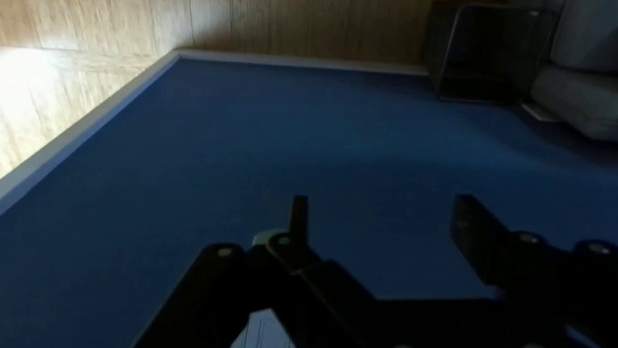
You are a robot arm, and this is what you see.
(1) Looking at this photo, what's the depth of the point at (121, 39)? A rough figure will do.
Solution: Looks like 1.33 metres.
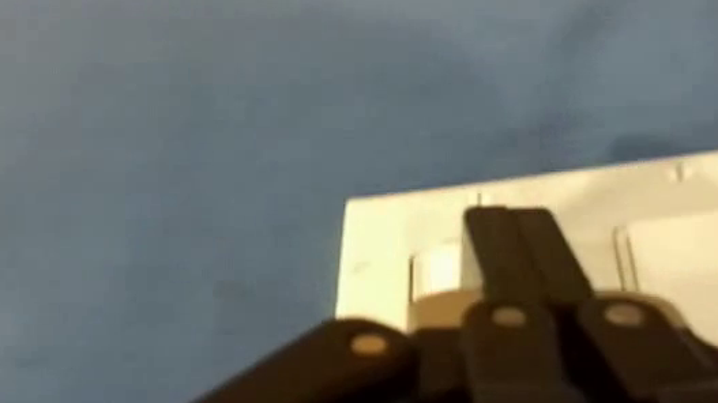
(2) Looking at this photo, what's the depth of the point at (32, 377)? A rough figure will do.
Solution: Looks like 0.25 metres.
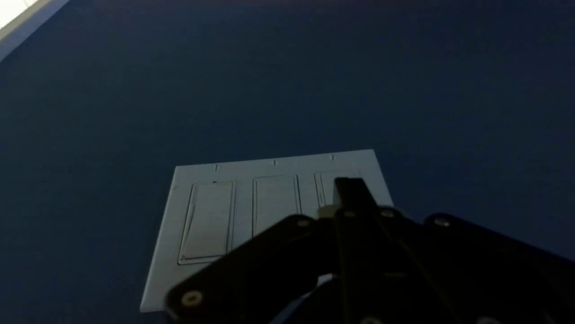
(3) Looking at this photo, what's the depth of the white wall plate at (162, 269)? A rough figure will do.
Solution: Looks like 0.20 metres.
